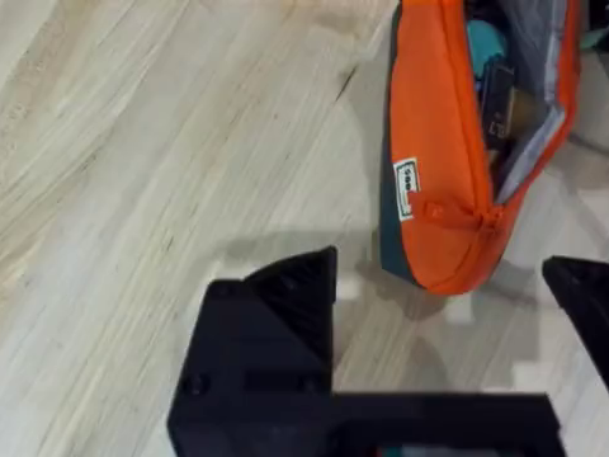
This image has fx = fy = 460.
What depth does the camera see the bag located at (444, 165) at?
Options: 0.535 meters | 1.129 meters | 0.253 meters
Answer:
0.253 meters
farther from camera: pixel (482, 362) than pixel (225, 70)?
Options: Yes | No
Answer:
No
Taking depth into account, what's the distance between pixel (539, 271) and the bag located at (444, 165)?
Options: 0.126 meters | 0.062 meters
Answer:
0.126 meters
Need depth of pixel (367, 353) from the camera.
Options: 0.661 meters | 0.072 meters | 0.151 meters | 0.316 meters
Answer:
0.316 meters
